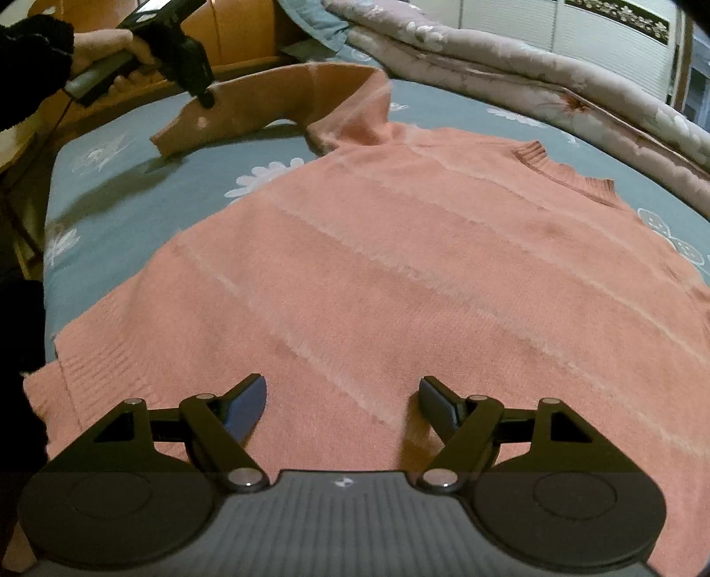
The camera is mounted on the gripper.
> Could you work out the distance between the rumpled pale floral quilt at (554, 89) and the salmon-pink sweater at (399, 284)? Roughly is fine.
764 millimeters
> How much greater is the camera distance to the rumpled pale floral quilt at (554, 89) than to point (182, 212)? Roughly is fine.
261 millimeters
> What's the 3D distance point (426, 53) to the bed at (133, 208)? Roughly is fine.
879 millimeters
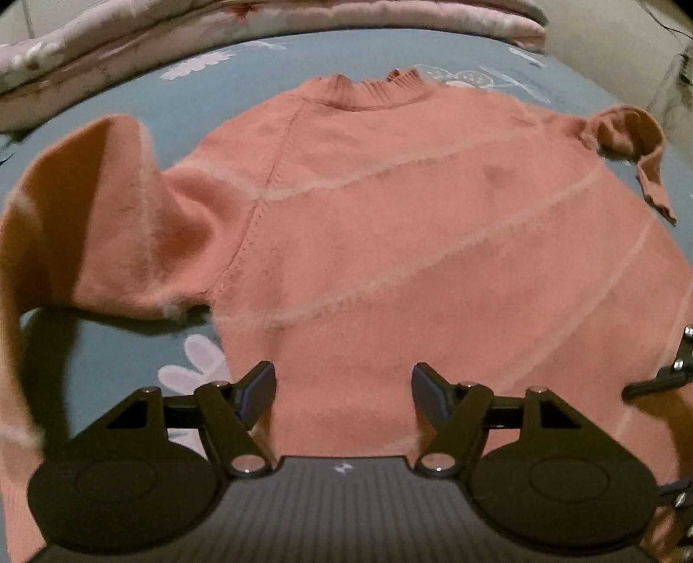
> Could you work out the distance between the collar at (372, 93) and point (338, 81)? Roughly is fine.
41 millimeters
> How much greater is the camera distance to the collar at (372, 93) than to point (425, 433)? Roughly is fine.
160 millimeters
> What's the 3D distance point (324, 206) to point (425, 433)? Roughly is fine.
163 millimeters
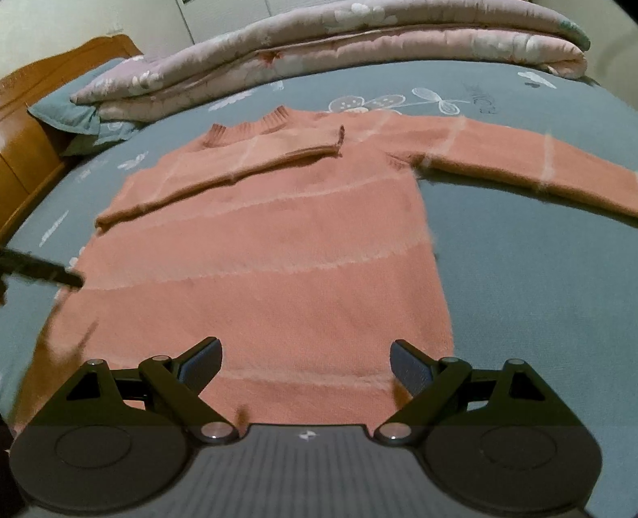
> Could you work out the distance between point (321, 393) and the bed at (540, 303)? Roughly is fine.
148 millimeters
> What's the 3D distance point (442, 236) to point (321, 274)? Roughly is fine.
94 millimeters
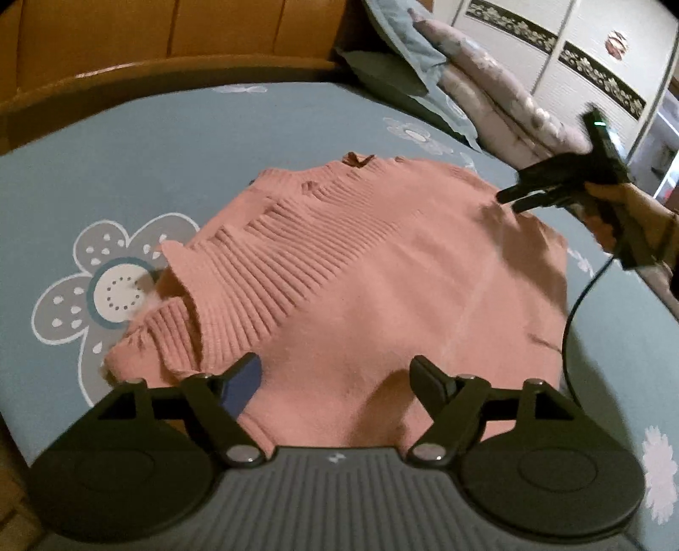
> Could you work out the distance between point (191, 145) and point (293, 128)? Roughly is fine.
156 millimeters
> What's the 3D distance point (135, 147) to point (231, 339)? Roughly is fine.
273 millimeters
